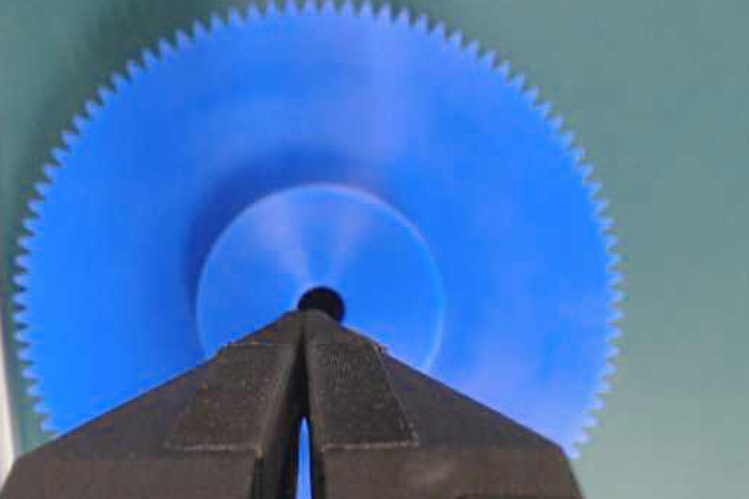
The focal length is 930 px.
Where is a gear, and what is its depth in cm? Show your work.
Position in the image: (294, 149)
Endpoints: (33, 209), (606, 232)
Apparent size = sqrt((606 - 33)^2 + (232 - 209)^2) = 573 px
Real size: about 15.0 cm
Depth = focal length * real size / apparent size = 930 * 15.0 / 573 = 24.3 cm
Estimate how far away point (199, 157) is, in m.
0.24
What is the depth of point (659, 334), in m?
0.26
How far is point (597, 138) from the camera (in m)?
0.26
